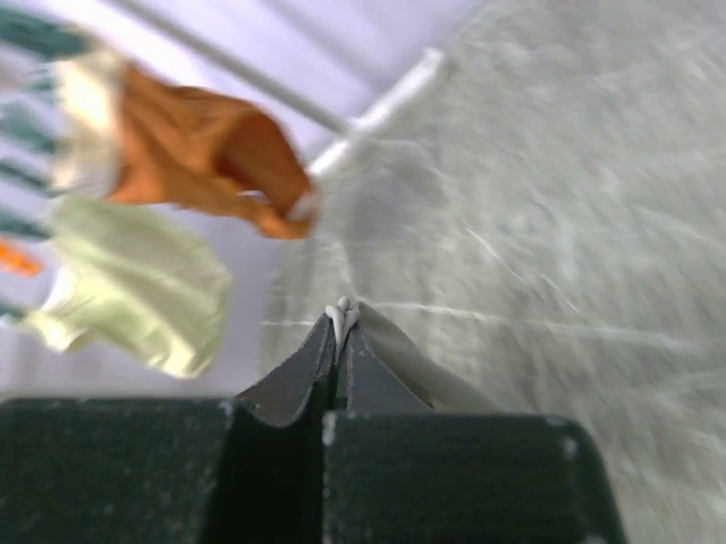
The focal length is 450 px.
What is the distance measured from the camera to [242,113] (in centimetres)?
36.9

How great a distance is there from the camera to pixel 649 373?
0.272 m

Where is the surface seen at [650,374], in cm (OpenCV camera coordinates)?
(17.8, 6.2, 27.1)

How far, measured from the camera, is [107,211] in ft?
1.709

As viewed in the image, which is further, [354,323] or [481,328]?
[481,328]

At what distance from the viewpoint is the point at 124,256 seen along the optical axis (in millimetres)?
520

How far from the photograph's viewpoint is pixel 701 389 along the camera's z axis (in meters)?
0.248

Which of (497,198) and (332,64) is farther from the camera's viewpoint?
(332,64)

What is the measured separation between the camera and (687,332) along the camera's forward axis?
263 millimetres

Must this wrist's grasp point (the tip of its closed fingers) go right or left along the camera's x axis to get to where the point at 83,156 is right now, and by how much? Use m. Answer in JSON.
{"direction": "left", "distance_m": 0.213}

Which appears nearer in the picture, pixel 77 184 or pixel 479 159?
pixel 77 184

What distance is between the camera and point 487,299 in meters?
0.394

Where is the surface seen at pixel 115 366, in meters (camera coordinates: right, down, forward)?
(-0.340, 0.127, 0.608)

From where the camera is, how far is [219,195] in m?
0.397

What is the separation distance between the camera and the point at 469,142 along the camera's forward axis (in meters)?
0.497

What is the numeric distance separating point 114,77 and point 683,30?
1.437 ft

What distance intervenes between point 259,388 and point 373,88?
78.9 cm

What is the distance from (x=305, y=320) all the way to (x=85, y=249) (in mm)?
290

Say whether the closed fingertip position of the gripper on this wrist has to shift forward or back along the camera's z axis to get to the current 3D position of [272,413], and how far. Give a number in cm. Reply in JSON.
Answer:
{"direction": "back", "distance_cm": 7.7}

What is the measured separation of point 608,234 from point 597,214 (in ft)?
0.068

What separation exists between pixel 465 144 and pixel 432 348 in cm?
23.5

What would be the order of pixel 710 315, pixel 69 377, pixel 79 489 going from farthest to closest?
1. pixel 69 377
2. pixel 710 315
3. pixel 79 489

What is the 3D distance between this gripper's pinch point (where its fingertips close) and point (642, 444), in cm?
22.2

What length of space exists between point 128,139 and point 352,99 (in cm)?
54.2

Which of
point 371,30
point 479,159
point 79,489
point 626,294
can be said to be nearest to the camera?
point 79,489

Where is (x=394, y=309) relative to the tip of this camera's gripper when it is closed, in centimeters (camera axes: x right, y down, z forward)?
(4.2, 2.1, 34.4)

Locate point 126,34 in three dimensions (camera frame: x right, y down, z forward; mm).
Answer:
(-391, -400, 730)
